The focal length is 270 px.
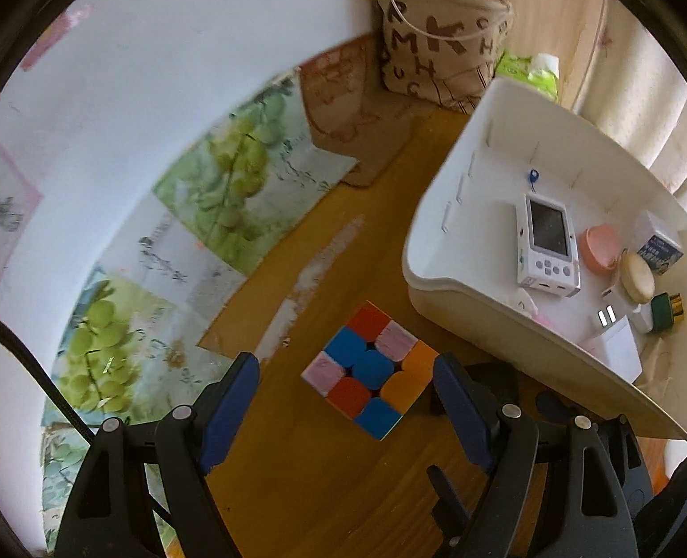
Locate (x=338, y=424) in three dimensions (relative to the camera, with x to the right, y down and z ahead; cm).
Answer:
(-0.4, 10.1, 17.1)

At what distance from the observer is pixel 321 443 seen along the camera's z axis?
0.167m

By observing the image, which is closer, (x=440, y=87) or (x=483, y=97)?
(x=483, y=97)

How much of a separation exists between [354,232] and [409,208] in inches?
2.15

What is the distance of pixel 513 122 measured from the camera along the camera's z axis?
0.707ft

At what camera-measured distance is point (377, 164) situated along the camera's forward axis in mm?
257

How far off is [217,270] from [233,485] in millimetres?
188

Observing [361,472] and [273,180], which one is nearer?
[361,472]

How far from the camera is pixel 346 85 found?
0.863 feet

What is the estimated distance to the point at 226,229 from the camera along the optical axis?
0.749ft

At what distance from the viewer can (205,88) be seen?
0.136m

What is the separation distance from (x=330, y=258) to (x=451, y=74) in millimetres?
270

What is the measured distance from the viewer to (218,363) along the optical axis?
0.198m

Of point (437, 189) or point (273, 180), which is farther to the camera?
point (273, 180)

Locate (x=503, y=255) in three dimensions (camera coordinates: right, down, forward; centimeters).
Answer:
(13.6, -2.0, 20.4)

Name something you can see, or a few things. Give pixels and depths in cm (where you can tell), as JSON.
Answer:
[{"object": "lettered fabric bag", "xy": [441, 45]}, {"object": "white bin", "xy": [441, 236], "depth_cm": 21.6}, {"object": "pink round case", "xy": [603, 247]}, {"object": "colourful puzzle cube", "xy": [368, 370], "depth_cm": 13.3}]

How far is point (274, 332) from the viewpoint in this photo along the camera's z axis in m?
0.204

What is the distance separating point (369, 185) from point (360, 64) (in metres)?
0.176
